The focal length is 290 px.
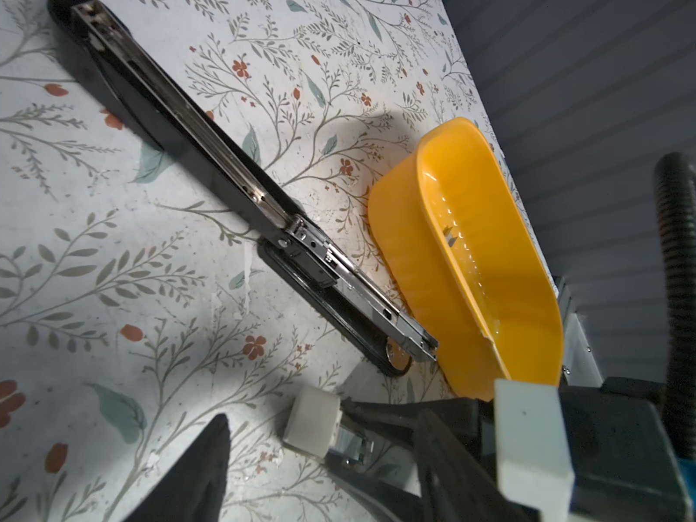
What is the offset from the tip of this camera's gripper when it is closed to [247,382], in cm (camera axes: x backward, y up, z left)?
(-6.8, -1.4, 4.8)

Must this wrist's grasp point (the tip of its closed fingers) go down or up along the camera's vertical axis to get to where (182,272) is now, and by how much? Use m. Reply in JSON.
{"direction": "up", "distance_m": 0.045}

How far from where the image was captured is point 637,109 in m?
0.485

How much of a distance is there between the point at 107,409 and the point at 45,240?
74mm

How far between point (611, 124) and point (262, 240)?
1.977 feet

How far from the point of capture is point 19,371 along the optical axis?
103 mm

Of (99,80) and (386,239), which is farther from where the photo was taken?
(386,239)

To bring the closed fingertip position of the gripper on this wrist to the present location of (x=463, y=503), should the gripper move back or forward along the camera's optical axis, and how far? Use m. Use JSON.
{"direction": "back", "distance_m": 0.026}

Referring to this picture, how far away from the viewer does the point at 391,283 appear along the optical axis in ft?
0.871

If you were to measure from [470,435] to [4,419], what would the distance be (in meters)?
0.211

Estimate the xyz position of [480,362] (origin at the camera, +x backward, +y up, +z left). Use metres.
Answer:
(-0.238, -0.074, -0.102)

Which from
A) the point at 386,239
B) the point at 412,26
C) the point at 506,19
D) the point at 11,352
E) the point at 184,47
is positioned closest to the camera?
the point at 11,352

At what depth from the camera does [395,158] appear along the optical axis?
1.034ft

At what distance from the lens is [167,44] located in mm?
172

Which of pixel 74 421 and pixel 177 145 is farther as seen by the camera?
pixel 177 145

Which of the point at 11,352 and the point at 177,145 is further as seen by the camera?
the point at 177,145

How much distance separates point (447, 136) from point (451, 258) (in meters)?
0.126

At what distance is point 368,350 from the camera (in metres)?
0.221

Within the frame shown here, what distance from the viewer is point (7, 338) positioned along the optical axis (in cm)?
10.2

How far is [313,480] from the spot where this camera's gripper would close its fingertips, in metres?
0.111

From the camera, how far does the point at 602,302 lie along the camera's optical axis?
23.72 inches

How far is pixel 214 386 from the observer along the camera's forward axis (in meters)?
0.150

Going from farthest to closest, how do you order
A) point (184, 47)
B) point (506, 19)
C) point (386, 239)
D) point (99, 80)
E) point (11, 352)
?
point (506, 19), point (386, 239), point (184, 47), point (99, 80), point (11, 352)

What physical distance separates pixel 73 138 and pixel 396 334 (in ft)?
0.690

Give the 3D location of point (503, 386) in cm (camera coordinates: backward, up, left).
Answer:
(-12.3, -4.7, -6.1)

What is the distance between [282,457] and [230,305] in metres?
0.088

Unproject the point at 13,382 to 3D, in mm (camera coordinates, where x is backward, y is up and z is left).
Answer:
(-101, -44, 129)
